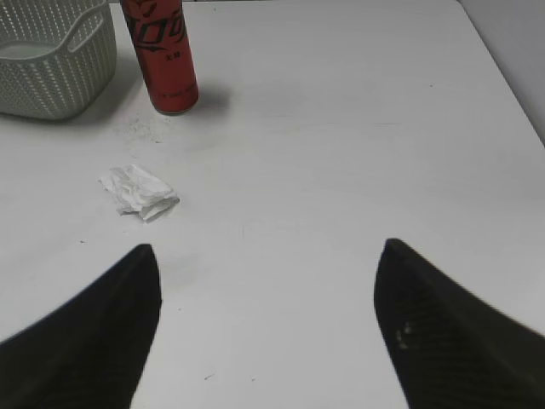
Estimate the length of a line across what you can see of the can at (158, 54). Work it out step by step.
Physical size ≈ 5.1 cm
Edge pixels: (138, 59), (189, 49)
Size in the image = √((189 − 138)² + (59 − 49)²) = 52 px
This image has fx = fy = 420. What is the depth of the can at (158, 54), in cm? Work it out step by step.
Depth = focal length × physical size / size in the image = 420 × 5.1 / 52 = 41.2 cm
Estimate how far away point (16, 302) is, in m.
0.327
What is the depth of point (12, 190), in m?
0.397
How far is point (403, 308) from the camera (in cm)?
10.1
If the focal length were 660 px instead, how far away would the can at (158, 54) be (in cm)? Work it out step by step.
Depth = focal length × physical size / size in the image = 660 × 5.1 / 52 = 64.7 cm
